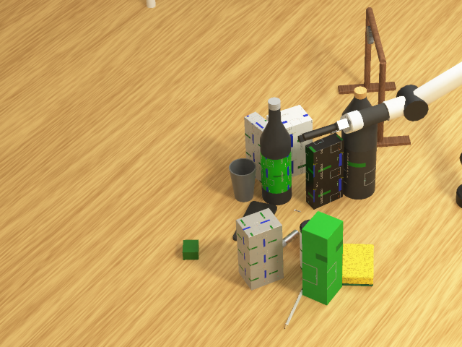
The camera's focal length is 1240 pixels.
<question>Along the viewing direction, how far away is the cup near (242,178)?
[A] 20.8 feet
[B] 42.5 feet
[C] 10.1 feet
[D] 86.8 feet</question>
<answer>C</answer>
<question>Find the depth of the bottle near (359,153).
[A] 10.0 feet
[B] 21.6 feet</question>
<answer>A</answer>
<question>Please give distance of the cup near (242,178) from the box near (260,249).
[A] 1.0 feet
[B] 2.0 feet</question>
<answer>A</answer>
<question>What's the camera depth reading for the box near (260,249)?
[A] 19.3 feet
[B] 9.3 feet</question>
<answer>B</answer>
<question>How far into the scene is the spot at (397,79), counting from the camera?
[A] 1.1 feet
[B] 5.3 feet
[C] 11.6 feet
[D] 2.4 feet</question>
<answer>C</answer>
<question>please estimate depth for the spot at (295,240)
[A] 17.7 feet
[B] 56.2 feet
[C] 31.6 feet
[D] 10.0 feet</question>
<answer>D</answer>
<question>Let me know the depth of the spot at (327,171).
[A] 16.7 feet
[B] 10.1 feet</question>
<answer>B</answer>
